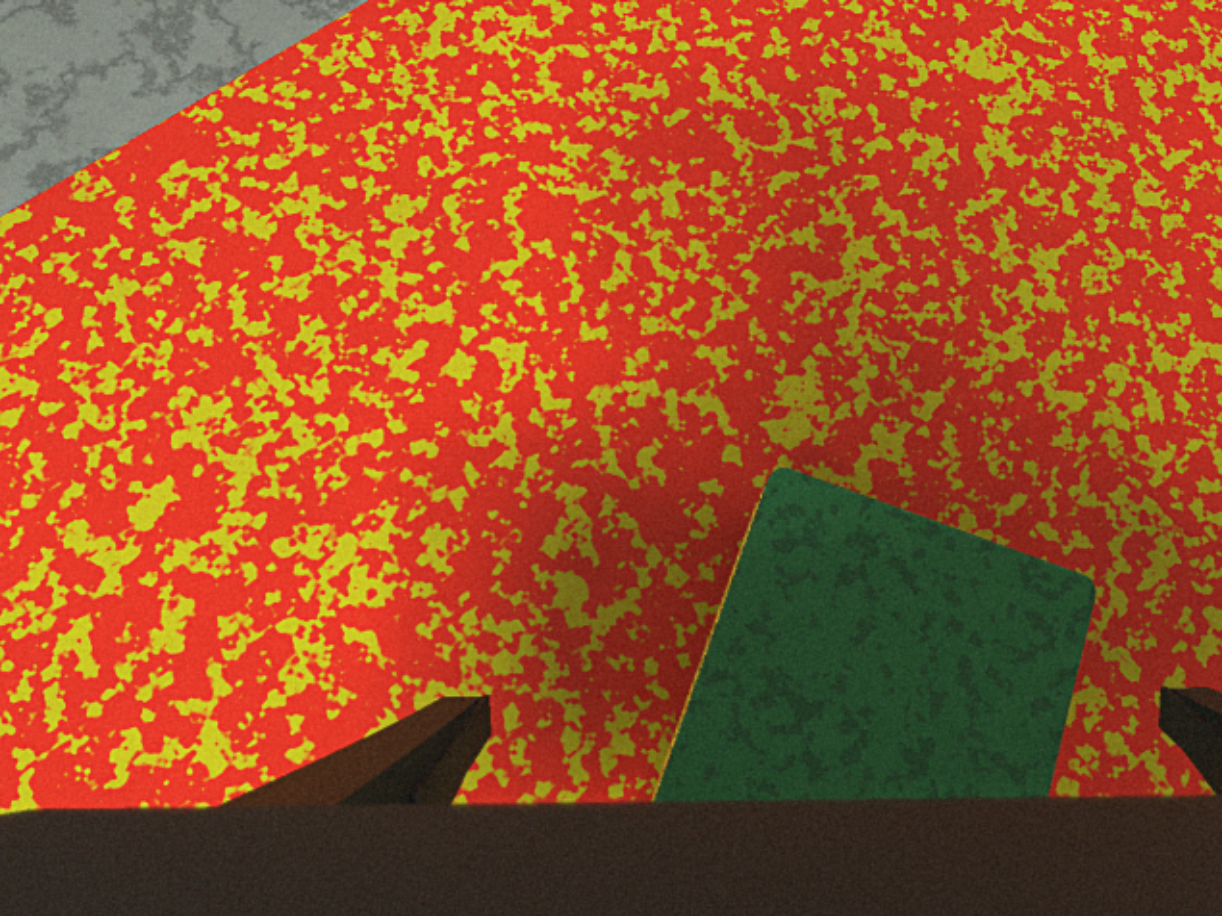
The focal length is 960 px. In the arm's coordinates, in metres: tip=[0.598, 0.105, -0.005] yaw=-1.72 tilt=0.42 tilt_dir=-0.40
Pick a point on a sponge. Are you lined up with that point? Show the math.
Sponge: at (878, 661)
Spot straight below the gripper: (813, 711)
Offset right in the image ≈ 0.012 m
Offset up in the image ≈ 0.008 m
Image right, in the arm's axes = (cos(yaw), sin(yaw)) = (cos(-1.72), sin(-1.72)) = (-0.149, -0.989)
Image up, in the arm's axes = (-sin(yaw), cos(yaw)) = (0.989, -0.149)
Move = offset right × image right + offset up × image up = 0.012 × (-0.149, -0.989) + 0.008 × (0.989, -0.149) = (0.006, -0.013) m
New position = tip + move = (0.598, 0.105) + (0.006, -0.013) = (0.604, 0.092) m
Length of the move = √(0.006² + (-0.013)²) = 0.014 m
Lined up (within 0.02 m)? 0.014 < 0.02, so yes
